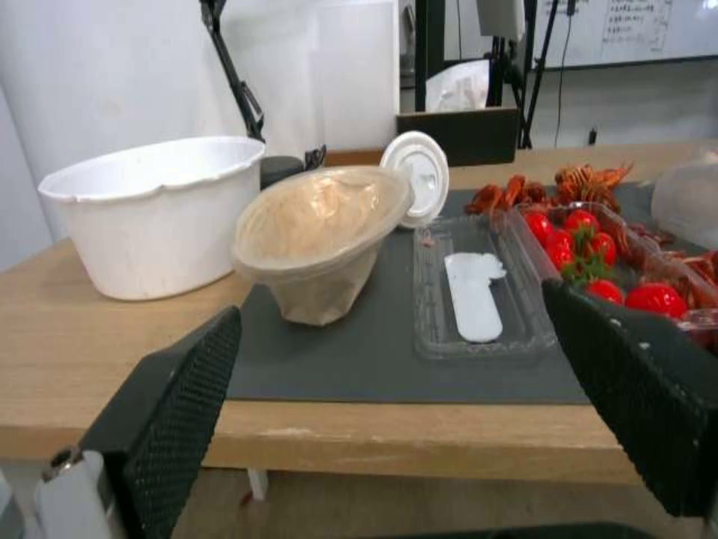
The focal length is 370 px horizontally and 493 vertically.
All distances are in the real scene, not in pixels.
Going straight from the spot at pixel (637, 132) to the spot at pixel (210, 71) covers 3046 mm.
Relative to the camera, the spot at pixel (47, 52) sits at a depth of 836 mm.
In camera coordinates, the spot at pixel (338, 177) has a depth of 424 mm.
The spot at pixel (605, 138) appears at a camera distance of 2687 mm.
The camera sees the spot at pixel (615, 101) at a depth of 2602 mm.
